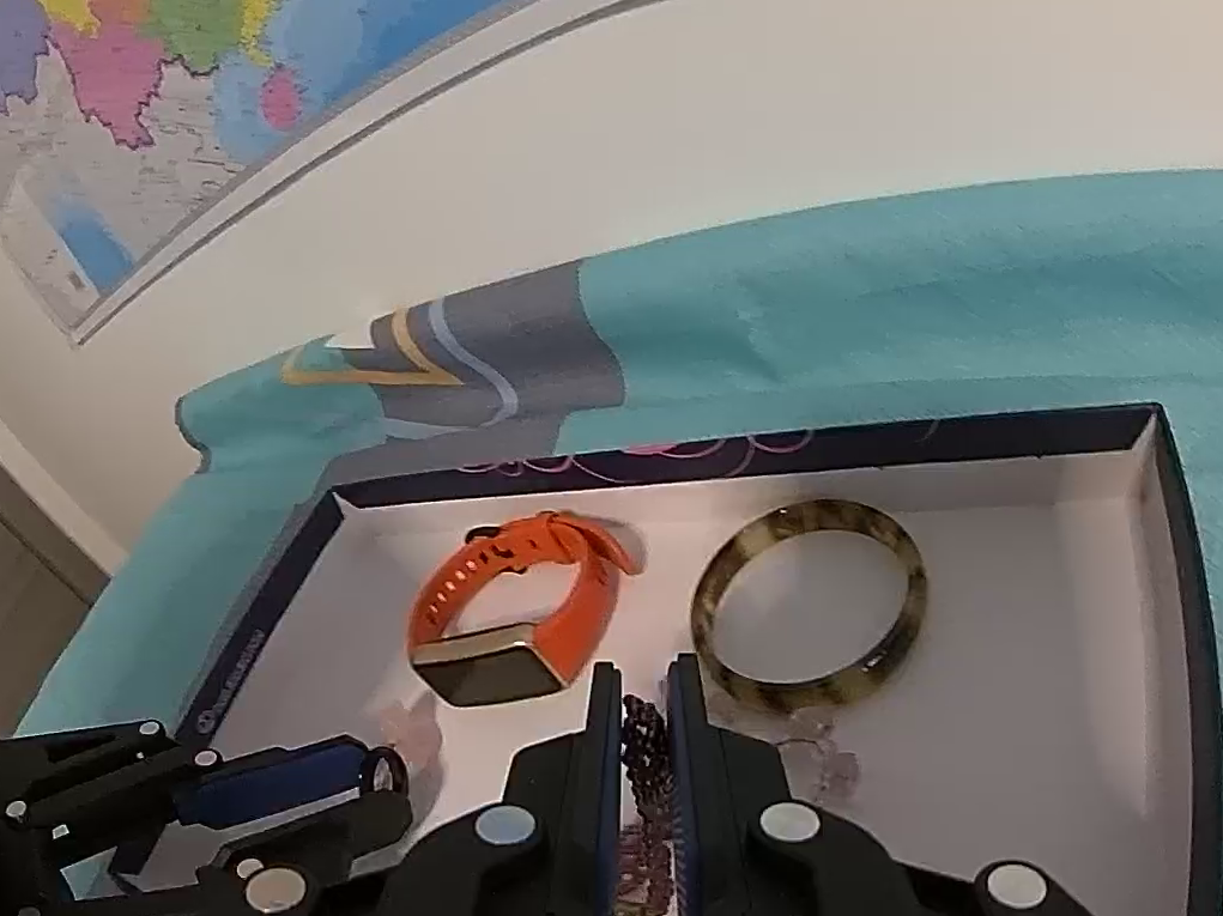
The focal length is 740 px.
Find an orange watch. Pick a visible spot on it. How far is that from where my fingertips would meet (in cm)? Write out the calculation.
Where the fingertips would meet: at (643, 705), depth ≈ 12.9 cm
Orange watch: at (524, 660), depth ≈ 19.2 cm
Ahead = object depth - fingertip depth = 19.2 - 12.9 = 6.3 cm
Right of the fingertips ≈ -3.1 cm
Down from the fingertips ≈ 0.5 cm
Straight-line distance = sqrt(ahead^2 + right^2 + down^2) = sqrt(6.3^2 + (-3.1)^2 + 0.5^2) = 7.0 cm
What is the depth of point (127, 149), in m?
0.34
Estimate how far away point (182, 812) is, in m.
0.16
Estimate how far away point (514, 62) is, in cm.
24.0
